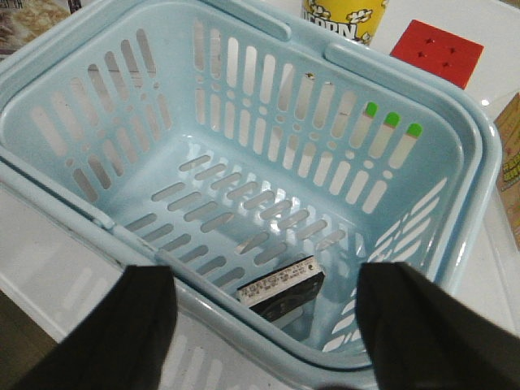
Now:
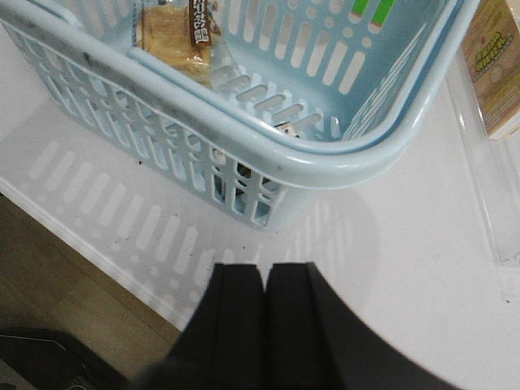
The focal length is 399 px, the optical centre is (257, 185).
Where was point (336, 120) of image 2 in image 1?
[361, 237]
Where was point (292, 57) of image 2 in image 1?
[314, 177]
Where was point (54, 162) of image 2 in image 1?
[86, 290]
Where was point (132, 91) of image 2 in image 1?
hidden
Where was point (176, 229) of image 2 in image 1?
[201, 362]
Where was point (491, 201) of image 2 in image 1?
out of view
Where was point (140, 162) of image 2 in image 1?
hidden
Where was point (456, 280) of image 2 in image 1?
out of view
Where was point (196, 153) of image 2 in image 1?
hidden
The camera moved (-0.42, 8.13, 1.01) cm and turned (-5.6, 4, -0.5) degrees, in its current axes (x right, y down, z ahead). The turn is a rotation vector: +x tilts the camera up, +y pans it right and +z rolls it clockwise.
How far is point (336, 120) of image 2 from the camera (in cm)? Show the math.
Same point in image 1: (361, 237)
Lens distortion: small
With the camera's turn undone = (361, 237) rotated by (5.6, -4, 0.5) degrees = (331, 198)
Shift in y = 198 - 120 = 78 px
Pixels from centre = 198 - 185 = 13 px
Depth = (focal length * move down - pixels from centre * move ahead) / shift = (399 * 8.13 - 13 * 1.01) / 78 = (3243.87 - 13.13) / 78 = 3230.74 / 78 = 41.4 cm
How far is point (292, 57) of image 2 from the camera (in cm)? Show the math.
Same point in image 1: (314, 177)
Lens distortion: small
With the camera's turn undone = (314, 177) rotated by (5.6, -4, 0.5) degrees = (286, 138)
Shift in y = 138 - 57 = 81 px
Pixels from centre = 138 - 185 = -47 px
Depth = (focal length * move down - pixels from centre * move ahead) / shift = (399 * 8.13 - (-47) * 1.01) / 81 = (3243.87 - (-47.47)) / 81 = 3291.34 / 81 = 40.6 cm
